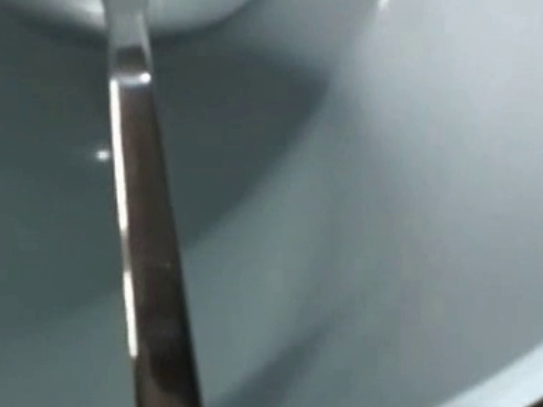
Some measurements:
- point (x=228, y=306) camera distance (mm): 186
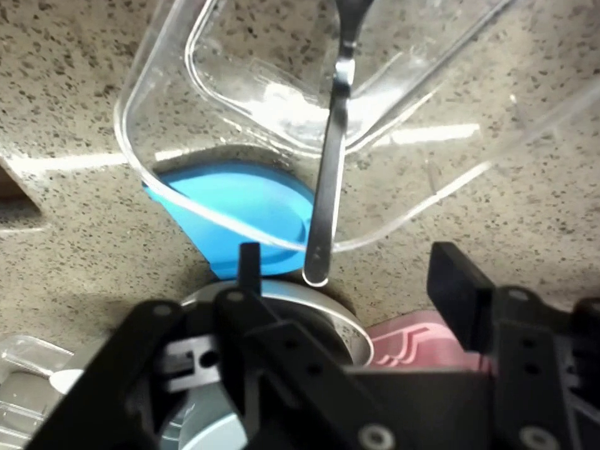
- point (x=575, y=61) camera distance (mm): 205
